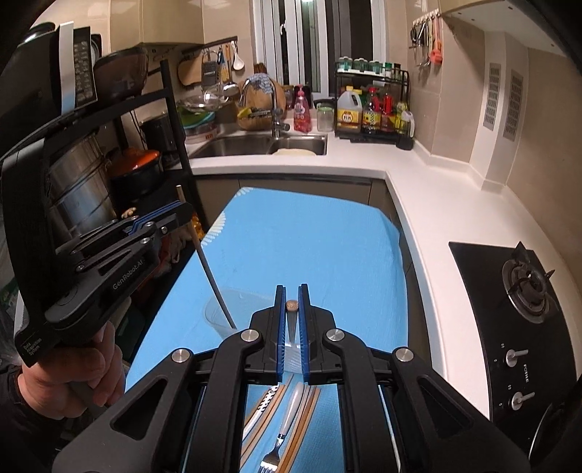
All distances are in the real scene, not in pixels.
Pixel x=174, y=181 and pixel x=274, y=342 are 0.892 meters apart.
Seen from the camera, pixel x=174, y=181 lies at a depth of 0.792 meters.
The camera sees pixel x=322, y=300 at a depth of 0.435 meters.
